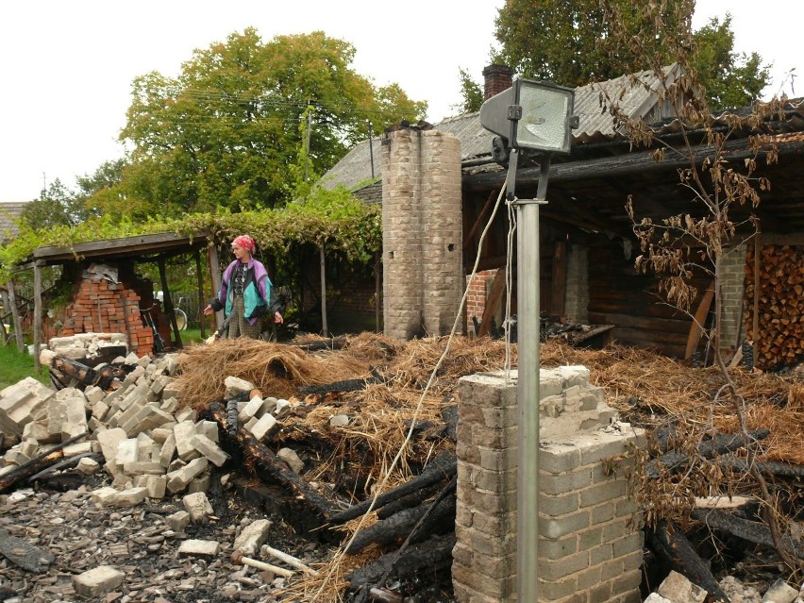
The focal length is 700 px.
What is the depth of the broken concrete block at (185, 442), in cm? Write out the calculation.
Opposite edges: (182, 421), (190, 459)
Physical size ≈ 35.8 cm
Size in pixels = √((190 − 182)² + (459 − 421)²) = 39 px
Distance from the camera = focal length × physical size / size in pixels = 700 × 35.8 / 39 = 642.6 cm
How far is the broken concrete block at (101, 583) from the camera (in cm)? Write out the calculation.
Opposite edges: (74, 591), (122, 572)
Physical size ≈ 33.6 cm
Size in pixels = √((122 − 74)² + (591 − 572)²) = 52 px
Distance from the camera = focal length × physical size / size in pixels = 700 × 33.6 / 52 = 452.3 cm
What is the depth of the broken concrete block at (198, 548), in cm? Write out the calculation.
Opposite edges: (178, 547), (219, 548)
Physical size ≈ 30.2 cm
Size in pixels = √((219 − 178)² + (548 − 547)²) = 41 px
Distance from the camera = focal length × physical size / size in pixels = 700 × 30.2 / 41 = 515.6 cm
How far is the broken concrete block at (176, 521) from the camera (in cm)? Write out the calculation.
Opposite edges: (165, 520), (190, 520)
Physical size ≈ 19.7 cm
Size in pixels = 190 − 165 = 25 px
Distance from the camera = focal length × physical size / size in pixels = 700 × 19.7 / 25 = 551.6 cm
